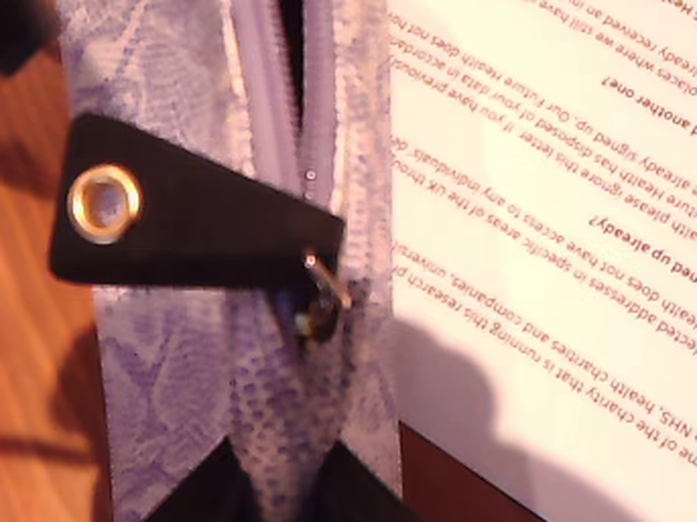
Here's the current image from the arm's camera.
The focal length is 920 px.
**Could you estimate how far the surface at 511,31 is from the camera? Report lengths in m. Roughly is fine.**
About 0.22 metres.

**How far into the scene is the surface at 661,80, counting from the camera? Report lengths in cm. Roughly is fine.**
Estimated at 22 centimetres.

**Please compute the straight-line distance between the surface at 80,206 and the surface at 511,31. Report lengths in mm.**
approx 142 millimetres

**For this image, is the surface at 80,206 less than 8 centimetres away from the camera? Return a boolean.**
False

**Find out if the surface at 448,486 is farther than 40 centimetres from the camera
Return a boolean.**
False

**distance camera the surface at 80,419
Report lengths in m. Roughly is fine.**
0.20 metres, roughly.

